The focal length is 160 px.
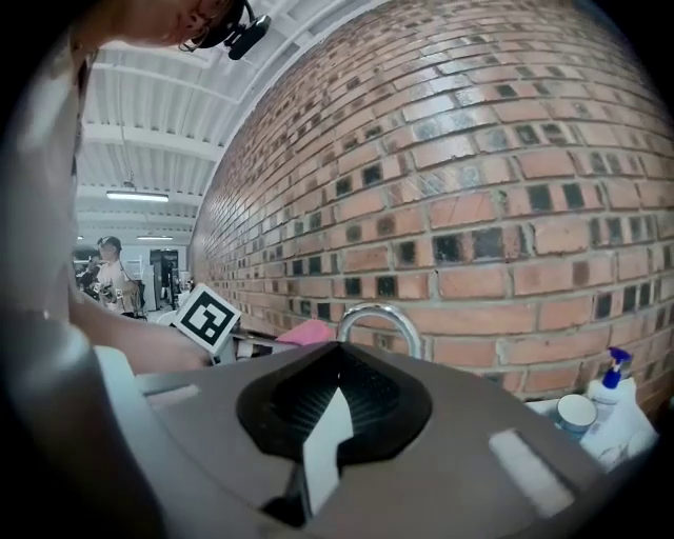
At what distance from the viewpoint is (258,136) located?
0.720 meters

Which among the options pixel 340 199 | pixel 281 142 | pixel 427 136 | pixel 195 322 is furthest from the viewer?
pixel 281 142

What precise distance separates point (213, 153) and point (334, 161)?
253.2cm

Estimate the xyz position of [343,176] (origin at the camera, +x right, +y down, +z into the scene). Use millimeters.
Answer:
(13, -223, 362)

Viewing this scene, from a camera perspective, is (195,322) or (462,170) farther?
(462,170)

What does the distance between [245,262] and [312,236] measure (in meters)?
0.513

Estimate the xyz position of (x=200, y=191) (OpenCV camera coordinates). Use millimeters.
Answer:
(-2964, -1619, 2586)

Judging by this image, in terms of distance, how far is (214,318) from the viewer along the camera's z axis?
163 millimetres

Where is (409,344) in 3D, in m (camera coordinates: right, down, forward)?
(0.103, 0.115, 0.208)

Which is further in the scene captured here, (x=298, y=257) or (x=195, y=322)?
(x=298, y=257)

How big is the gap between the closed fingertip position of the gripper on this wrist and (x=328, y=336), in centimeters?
19.8

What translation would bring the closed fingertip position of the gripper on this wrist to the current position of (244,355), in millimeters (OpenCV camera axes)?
(-125, 72, 81)

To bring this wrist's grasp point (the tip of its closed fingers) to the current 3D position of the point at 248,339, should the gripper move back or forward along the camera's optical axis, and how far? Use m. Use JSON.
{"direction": "forward", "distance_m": 0.085}

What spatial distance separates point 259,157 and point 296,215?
1.731ft

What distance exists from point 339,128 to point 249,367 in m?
0.533

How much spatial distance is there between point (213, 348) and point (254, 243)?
2.003 ft

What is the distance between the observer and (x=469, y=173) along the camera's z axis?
20.3 cm

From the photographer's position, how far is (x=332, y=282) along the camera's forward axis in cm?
39.5

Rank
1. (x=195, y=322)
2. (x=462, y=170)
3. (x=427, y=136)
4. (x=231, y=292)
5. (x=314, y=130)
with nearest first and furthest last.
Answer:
1. (x=195, y=322)
2. (x=462, y=170)
3. (x=427, y=136)
4. (x=314, y=130)
5. (x=231, y=292)

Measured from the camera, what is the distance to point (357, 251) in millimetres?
347

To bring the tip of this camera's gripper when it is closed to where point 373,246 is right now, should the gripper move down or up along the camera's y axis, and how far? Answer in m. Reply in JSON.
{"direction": "up", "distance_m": 0.093}

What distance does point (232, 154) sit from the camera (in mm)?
1091

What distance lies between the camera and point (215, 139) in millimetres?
1523

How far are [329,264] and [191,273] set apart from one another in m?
4.426

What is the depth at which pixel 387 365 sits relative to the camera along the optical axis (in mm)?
71

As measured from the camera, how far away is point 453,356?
22.6 centimetres
